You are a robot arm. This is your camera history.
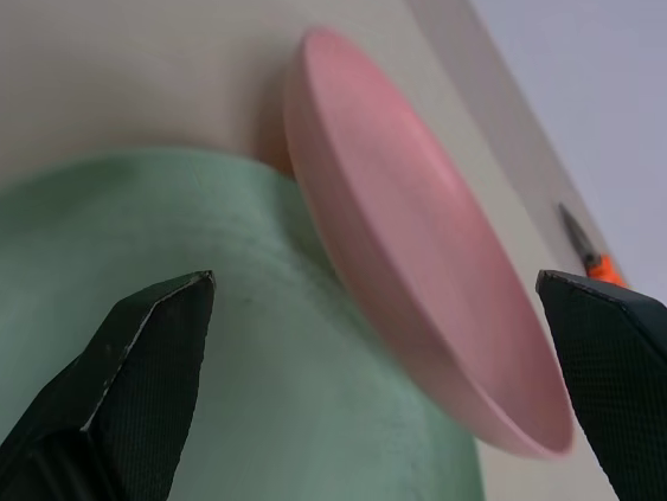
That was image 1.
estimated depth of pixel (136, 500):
6.5 cm
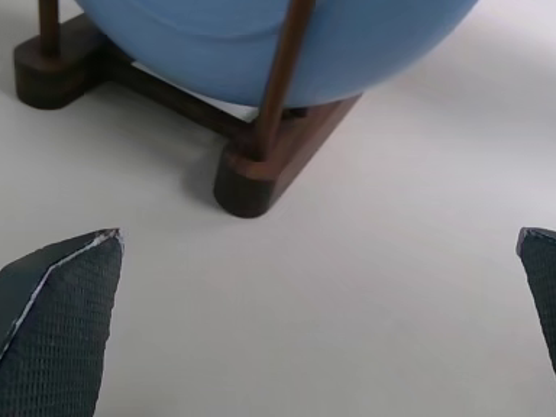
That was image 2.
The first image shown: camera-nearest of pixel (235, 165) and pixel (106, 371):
pixel (106, 371)
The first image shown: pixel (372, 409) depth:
19.3 cm
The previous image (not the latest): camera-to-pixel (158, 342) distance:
7.2 cm
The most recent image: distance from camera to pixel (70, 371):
7.7 cm
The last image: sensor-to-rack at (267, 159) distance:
19.1 cm
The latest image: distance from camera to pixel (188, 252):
17.8 cm
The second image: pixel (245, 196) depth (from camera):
18.9 cm
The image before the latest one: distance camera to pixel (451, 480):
19.7 cm
